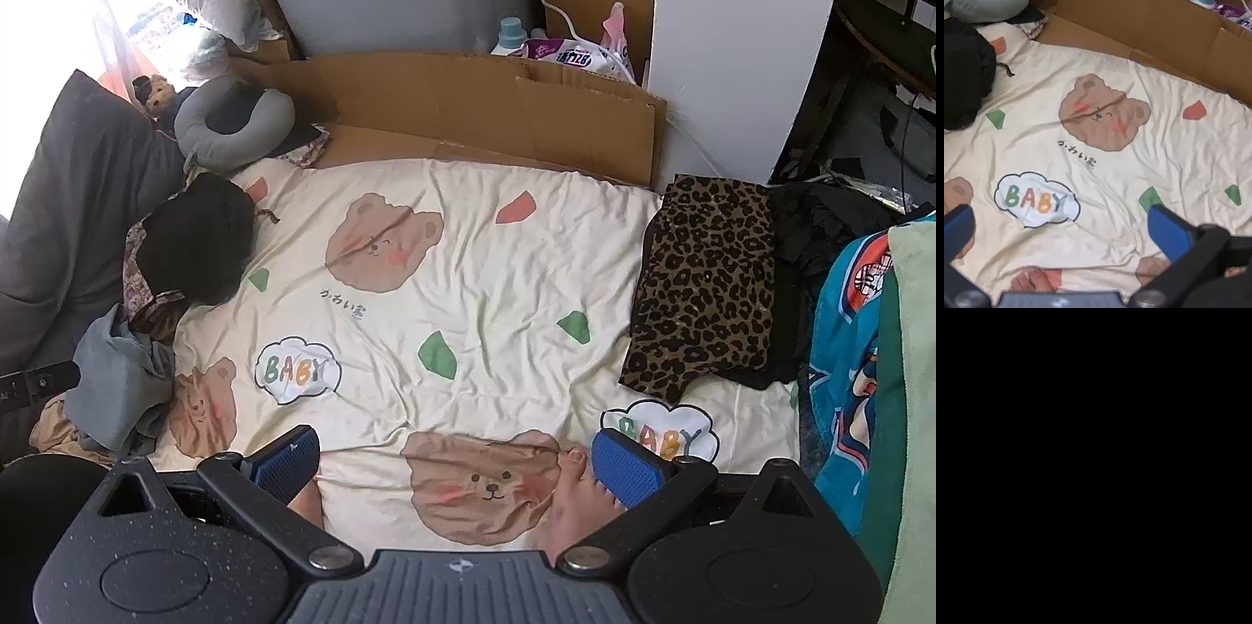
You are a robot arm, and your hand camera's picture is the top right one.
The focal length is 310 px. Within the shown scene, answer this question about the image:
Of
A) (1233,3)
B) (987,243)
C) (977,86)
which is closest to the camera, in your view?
(987,243)

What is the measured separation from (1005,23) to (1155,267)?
71.7 centimetres

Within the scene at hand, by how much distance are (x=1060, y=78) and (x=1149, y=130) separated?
0.260 meters

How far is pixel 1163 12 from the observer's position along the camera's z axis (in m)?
0.762

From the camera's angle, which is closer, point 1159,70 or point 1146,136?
point 1146,136

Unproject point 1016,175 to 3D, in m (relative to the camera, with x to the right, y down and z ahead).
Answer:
(-0.169, 0.046, 0.628)

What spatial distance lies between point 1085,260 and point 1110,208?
0.120 meters

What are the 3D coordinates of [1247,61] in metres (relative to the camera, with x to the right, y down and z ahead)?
(0.408, -0.235, 0.735)

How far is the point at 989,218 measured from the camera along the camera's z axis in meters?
0.567

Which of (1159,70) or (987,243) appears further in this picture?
(1159,70)

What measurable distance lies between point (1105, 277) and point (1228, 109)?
1.825ft

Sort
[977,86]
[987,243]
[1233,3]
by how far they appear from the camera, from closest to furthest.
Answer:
[987,243], [977,86], [1233,3]

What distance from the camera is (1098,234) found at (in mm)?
586

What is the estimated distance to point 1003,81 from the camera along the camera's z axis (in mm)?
735

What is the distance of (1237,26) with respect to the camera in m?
0.687

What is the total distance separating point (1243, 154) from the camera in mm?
742

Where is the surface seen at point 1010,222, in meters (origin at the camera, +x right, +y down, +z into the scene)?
(-0.165, 0.134, 0.570)

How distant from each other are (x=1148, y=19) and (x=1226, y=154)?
0.423m

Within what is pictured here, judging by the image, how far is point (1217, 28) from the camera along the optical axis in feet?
2.367

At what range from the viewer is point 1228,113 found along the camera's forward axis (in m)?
0.799

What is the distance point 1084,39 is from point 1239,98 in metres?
0.498

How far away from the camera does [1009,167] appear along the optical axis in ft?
2.081

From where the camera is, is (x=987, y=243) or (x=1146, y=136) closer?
(x=987, y=243)
